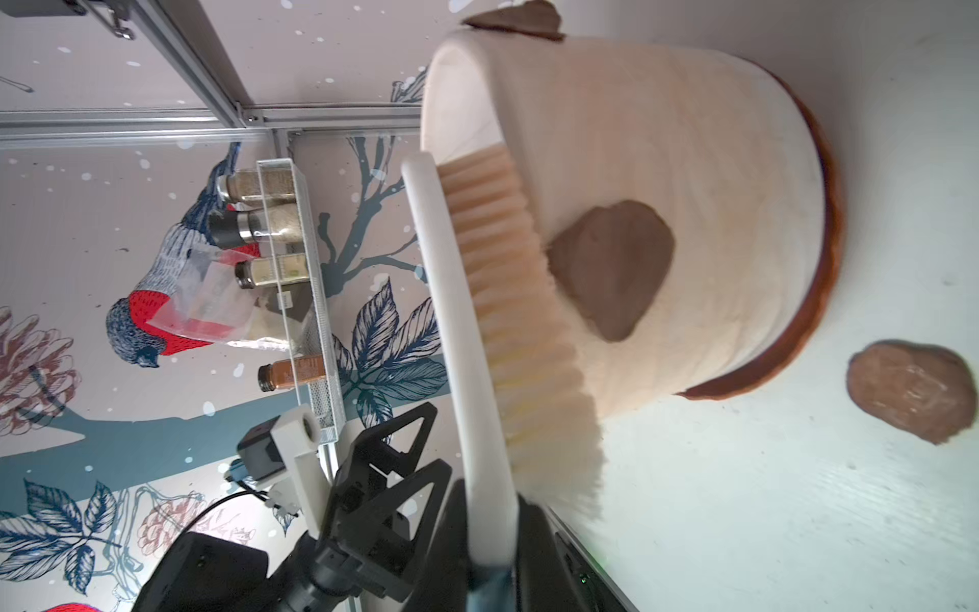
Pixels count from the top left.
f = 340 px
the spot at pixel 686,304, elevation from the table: 11.4 cm.
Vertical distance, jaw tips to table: 20.0 cm.
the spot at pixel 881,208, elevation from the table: 0.0 cm.
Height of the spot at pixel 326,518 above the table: 28.7 cm.
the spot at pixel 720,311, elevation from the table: 9.2 cm.
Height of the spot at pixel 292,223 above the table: 33.6 cm.
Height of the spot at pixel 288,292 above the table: 36.2 cm.
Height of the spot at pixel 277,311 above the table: 38.5 cm.
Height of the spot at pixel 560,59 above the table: 14.7 cm.
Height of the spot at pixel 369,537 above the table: 25.4 cm.
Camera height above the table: 22.1 cm.
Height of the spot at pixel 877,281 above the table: 0.0 cm.
